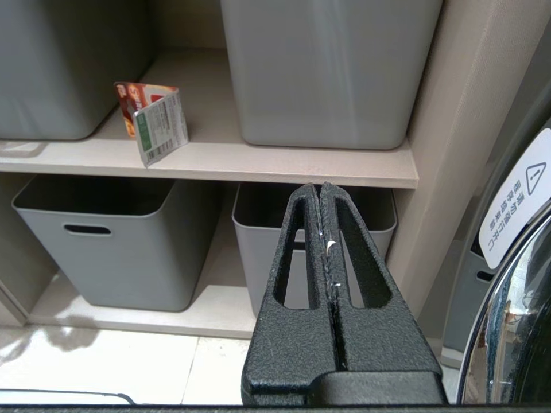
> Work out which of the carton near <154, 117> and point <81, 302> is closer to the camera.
The carton near <154, 117>
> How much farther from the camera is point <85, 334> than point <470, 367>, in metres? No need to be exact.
0.53 metres
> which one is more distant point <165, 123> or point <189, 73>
Point <189, 73>
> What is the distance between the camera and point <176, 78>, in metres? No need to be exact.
0.70 metres
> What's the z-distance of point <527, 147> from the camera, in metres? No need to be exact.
0.25 metres
